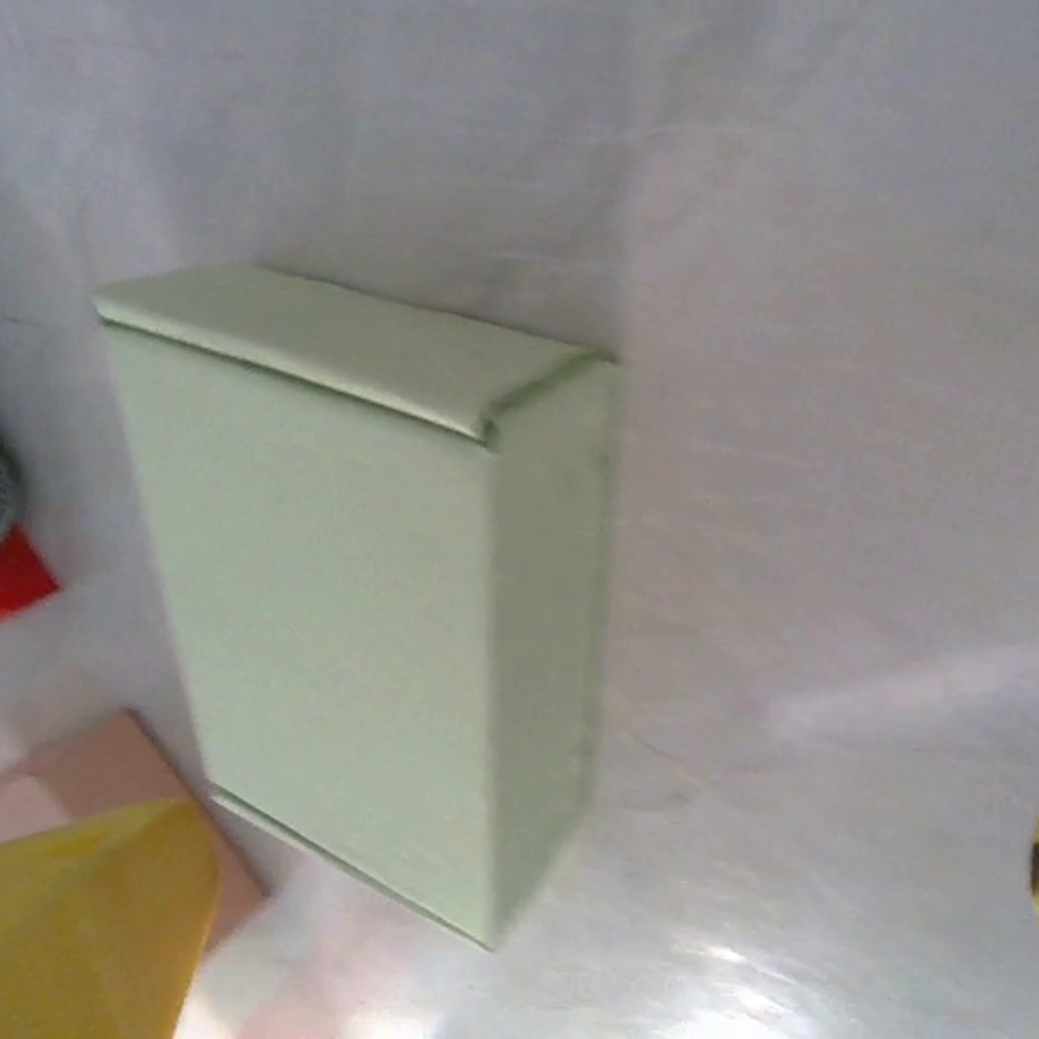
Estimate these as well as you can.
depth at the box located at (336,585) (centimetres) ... 18.3
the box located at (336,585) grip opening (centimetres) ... 11.2
